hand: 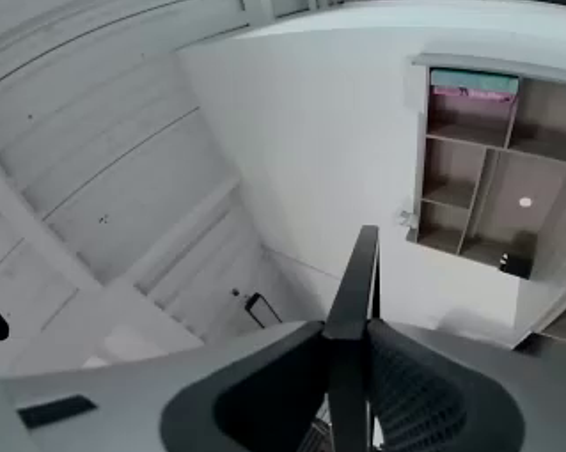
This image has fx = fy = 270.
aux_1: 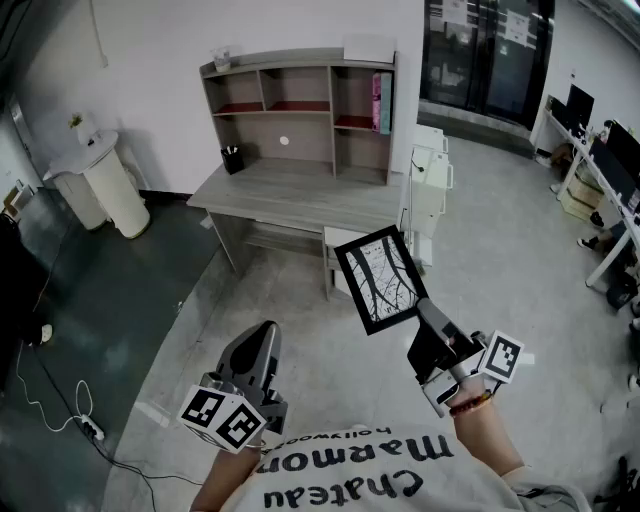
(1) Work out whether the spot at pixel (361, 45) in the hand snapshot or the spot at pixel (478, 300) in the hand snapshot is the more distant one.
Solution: The spot at pixel (478, 300) in the hand snapshot
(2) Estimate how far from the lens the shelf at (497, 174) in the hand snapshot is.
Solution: 79.7 cm
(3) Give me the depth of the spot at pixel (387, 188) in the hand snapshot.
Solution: 121.5 cm
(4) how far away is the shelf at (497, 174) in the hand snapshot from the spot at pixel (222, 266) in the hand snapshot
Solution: 222.2 cm
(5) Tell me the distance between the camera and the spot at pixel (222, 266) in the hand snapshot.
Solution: 247.0 cm
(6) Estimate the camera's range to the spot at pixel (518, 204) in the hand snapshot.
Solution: 80.9 cm
